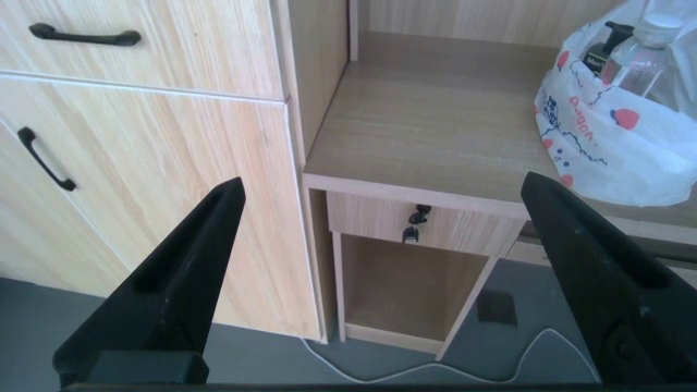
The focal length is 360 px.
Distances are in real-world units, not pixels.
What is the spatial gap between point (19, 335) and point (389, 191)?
1166 mm

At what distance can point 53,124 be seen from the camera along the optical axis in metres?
0.504

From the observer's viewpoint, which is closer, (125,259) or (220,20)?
(220,20)

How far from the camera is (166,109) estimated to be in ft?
1.483

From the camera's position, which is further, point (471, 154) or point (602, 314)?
point (471, 154)

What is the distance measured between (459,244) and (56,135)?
631 millimetres

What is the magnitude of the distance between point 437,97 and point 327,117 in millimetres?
195

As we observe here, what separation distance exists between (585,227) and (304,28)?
0.397m

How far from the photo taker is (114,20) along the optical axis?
37.6cm

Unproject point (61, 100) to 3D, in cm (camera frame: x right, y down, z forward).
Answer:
(-38.5, -15.0, 46.9)

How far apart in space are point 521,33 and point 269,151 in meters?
0.580

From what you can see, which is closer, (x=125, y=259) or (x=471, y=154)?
(x=471, y=154)

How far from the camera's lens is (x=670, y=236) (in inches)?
17.97

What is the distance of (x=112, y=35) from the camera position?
389mm

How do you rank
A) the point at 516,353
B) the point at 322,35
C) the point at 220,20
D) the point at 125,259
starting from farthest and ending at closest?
the point at 516,353 > the point at 125,259 > the point at 322,35 > the point at 220,20

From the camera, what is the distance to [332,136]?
1.782ft

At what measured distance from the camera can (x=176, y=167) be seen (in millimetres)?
530

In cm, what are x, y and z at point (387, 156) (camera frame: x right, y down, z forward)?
(5.3, -8.0, 51.7)

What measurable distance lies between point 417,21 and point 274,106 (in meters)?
0.464

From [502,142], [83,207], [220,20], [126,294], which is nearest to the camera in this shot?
[126,294]

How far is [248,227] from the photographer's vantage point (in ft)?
2.009

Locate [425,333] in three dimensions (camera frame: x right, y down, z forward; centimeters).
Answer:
(19.1, 31.3, 92.4)

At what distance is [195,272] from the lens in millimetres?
92
